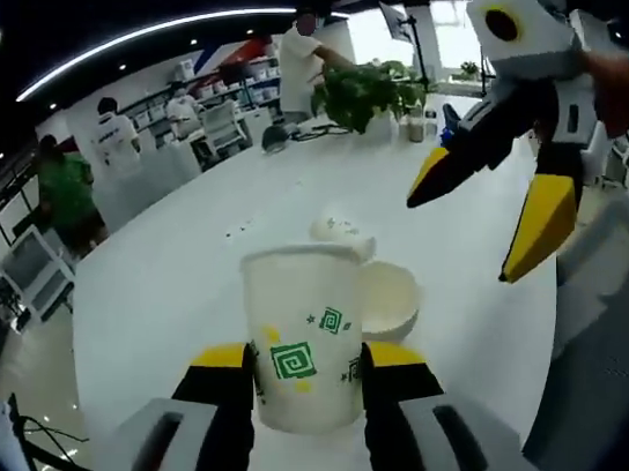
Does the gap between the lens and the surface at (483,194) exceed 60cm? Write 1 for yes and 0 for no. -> 0
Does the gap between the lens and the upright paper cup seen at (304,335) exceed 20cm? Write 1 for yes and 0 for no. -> 0
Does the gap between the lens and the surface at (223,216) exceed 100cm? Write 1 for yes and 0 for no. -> 0
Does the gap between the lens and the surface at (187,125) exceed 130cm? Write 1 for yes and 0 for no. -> 1
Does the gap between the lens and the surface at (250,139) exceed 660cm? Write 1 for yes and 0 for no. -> 0
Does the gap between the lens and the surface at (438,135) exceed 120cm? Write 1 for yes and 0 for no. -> 0
